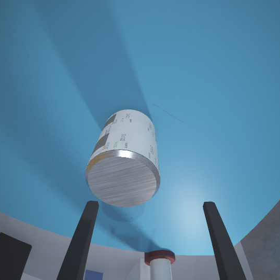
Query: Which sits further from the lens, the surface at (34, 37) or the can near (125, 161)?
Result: The surface at (34, 37).
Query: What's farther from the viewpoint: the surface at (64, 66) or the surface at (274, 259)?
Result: The surface at (274, 259).
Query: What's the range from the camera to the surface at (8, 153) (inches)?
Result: Roughly 11.5 inches.
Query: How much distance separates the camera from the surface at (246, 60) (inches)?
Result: Roughly 8.1 inches.
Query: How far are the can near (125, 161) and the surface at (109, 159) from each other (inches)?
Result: Roughly 0.5 inches.
